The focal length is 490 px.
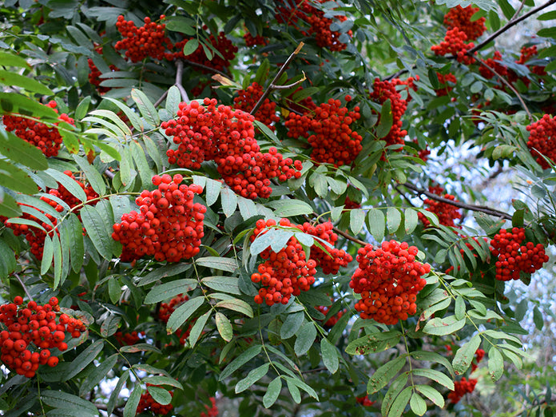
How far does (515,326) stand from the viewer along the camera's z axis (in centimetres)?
246

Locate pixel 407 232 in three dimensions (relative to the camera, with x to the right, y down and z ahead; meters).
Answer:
(0.66, 0.12, 2.50)

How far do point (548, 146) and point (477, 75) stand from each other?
2.95 feet

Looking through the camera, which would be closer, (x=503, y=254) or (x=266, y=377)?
(x=503, y=254)

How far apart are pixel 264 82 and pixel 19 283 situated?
1785 mm

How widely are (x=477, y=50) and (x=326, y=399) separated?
311cm

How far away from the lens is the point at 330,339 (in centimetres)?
244

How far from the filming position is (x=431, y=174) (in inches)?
240

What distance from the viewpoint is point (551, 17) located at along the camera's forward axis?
3647 millimetres

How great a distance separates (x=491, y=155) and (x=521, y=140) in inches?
12.5

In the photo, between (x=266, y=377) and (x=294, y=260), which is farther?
(x=266, y=377)

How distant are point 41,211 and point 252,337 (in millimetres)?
1126

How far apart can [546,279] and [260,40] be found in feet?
23.6

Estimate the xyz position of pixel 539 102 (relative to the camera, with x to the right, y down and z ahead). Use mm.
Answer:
(2256, -913, 4184)

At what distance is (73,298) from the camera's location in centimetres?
258

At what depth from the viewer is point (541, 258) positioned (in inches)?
105

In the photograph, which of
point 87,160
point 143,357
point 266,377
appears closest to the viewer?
point 87,160

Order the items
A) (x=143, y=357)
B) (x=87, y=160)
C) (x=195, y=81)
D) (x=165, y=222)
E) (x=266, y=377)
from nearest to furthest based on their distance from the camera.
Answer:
(x=165, y=222) < (x=87, y=160) < (x=143, y=357) < (x=195, y=81) < (x=266, y=377)

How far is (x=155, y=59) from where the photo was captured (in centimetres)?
366

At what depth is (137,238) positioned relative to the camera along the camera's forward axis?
1987 millimetres

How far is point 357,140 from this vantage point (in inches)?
120

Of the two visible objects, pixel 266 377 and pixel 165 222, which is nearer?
pixel 165 222

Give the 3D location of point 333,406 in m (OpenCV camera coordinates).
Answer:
(0.43, 1.52, 3.78)
